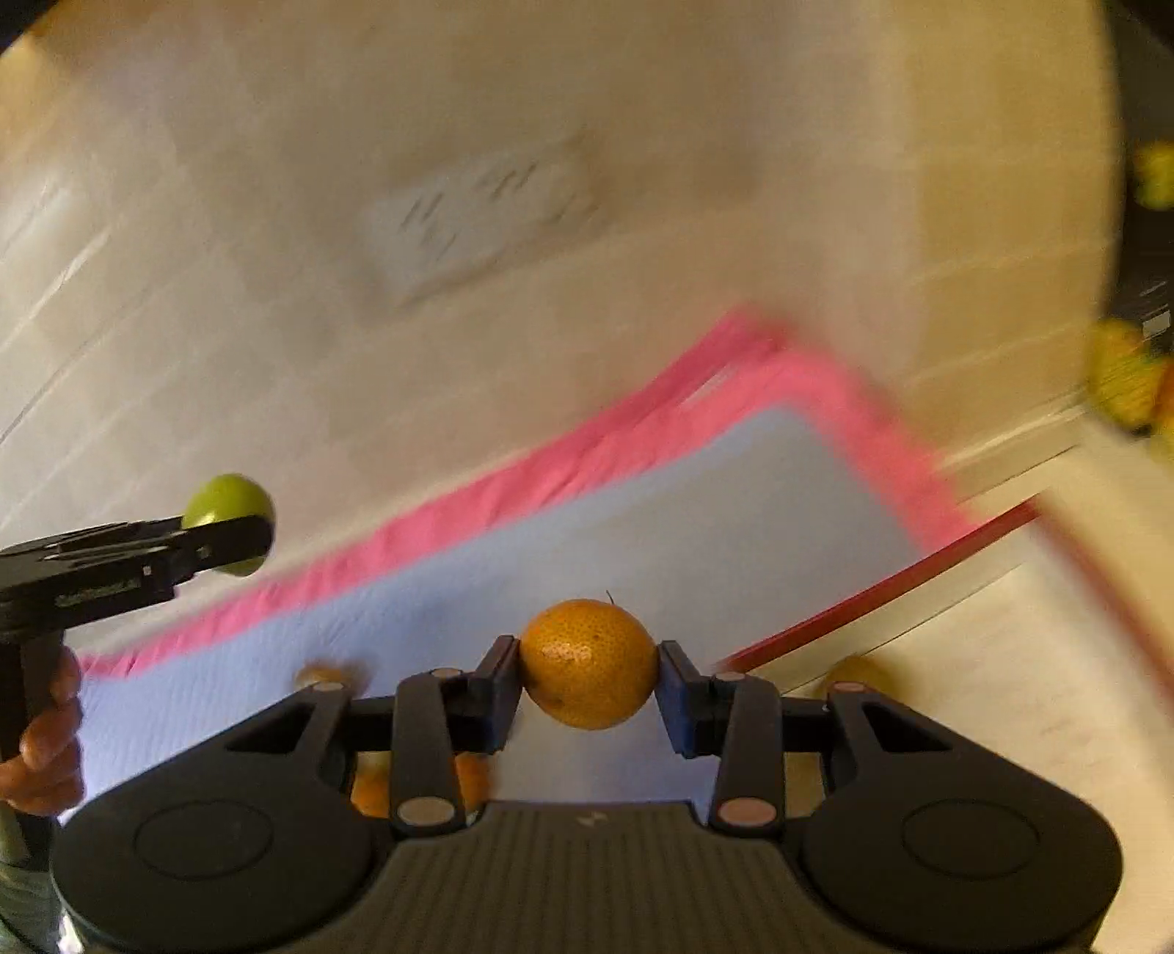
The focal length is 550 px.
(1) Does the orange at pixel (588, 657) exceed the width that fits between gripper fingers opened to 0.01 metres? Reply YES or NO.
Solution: YES
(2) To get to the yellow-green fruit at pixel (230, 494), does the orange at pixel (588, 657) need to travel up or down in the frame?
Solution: up
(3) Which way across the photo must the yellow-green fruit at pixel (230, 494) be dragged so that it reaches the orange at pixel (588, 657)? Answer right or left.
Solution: right
